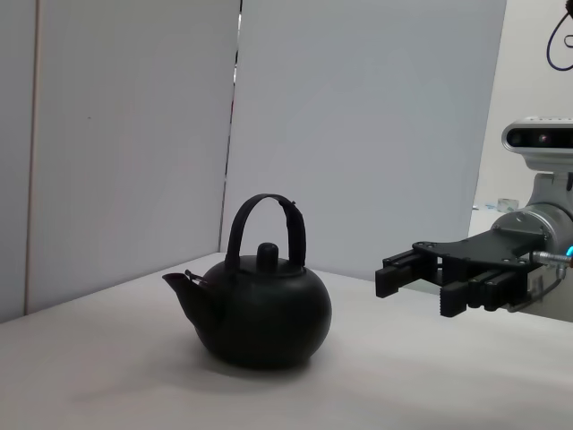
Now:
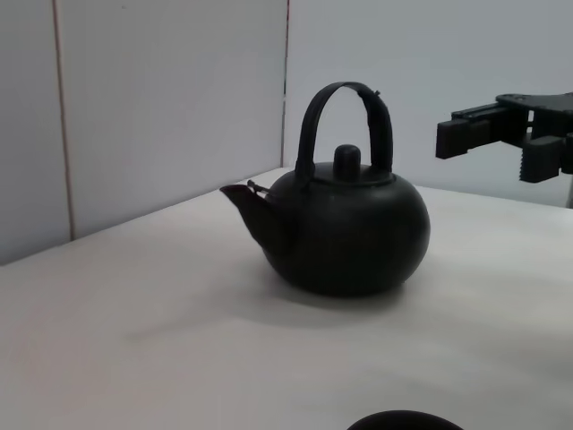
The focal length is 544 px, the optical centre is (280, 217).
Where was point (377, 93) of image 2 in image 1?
[293, 203]
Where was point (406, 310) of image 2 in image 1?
[310, 381]
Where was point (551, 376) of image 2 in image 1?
out of view
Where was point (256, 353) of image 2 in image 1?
[182, 413]
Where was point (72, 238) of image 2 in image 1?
[25, 313]
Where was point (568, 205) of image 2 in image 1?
hidden
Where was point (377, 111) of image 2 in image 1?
[294, 217]
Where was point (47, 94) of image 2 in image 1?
[19, 188]
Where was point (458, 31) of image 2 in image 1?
[371, 150]
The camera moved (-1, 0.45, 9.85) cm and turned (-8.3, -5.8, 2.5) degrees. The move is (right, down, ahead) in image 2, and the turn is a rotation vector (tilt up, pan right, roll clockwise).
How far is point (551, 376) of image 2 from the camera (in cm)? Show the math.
Match in image 1: out of view, so can't triangulate
Depth by eye ~ 32.5 cm
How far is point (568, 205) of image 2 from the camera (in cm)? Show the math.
Match in image 1: hidden, so can't triangulate
Depth by eye ~ 69.8 cm
